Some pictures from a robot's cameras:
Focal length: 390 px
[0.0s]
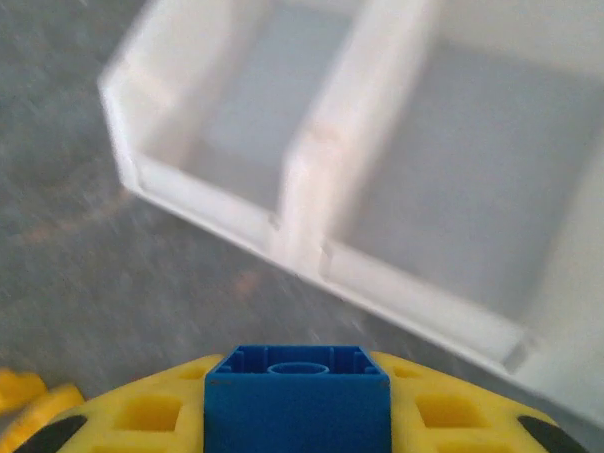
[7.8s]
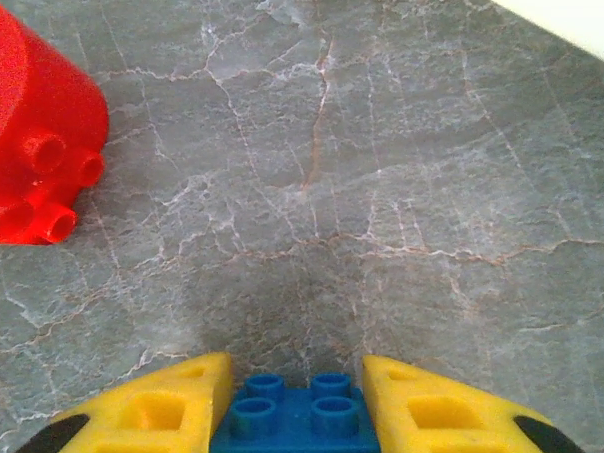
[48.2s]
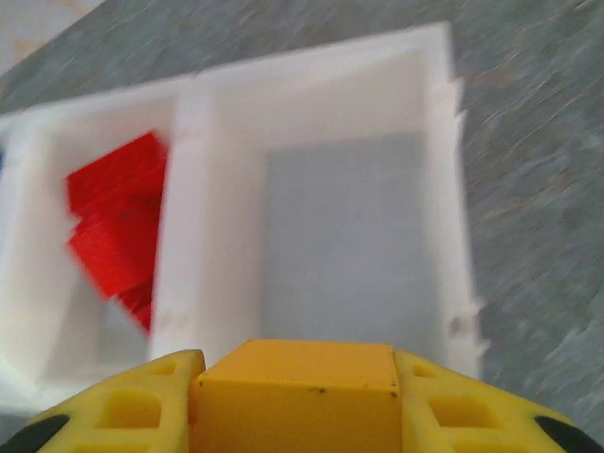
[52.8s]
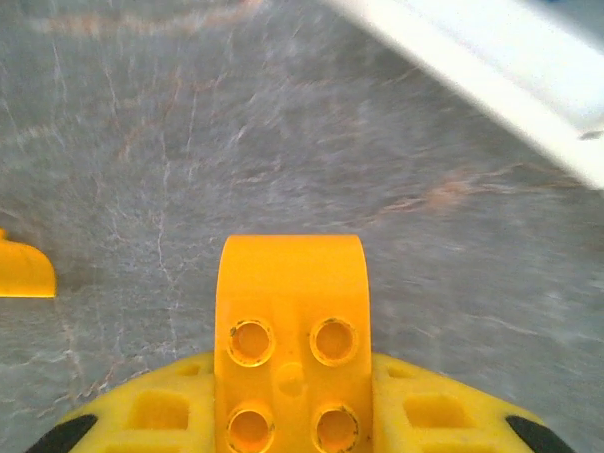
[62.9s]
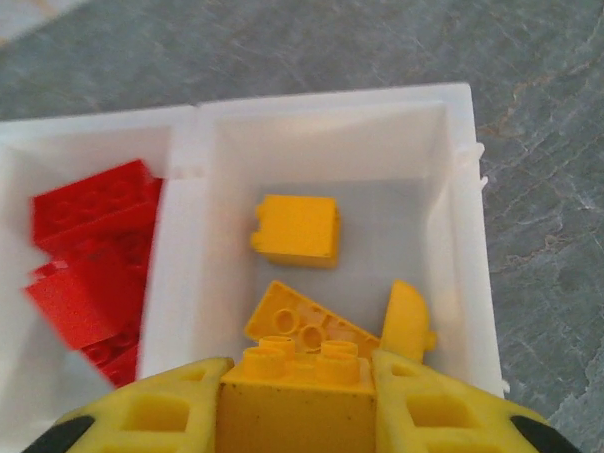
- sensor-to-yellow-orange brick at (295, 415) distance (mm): 74
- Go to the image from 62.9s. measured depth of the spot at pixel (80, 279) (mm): 174
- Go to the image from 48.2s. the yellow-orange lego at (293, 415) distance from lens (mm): 71
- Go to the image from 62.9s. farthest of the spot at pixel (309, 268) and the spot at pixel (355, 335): spot at pixel (309, 268)
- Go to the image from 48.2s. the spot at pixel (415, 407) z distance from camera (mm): 67
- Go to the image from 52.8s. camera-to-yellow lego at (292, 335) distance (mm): 75
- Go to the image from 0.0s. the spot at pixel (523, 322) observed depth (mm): 196
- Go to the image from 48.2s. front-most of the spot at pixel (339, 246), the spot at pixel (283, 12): spot at pixel (339, 246)
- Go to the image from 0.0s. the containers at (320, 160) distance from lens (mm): 158
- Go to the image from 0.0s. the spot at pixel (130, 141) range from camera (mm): 215
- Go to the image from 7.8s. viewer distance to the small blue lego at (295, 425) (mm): 77
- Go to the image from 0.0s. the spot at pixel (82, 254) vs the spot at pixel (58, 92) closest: spot at pixel (82, 254)
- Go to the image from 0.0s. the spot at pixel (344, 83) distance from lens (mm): 164
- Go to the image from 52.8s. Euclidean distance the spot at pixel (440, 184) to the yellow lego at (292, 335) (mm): 96
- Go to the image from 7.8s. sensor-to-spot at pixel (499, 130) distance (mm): 104
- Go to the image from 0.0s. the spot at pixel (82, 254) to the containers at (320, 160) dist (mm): 198
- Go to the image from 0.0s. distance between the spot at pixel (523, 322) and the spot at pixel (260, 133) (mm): 186
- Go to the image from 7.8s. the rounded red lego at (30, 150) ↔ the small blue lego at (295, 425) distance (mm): 78
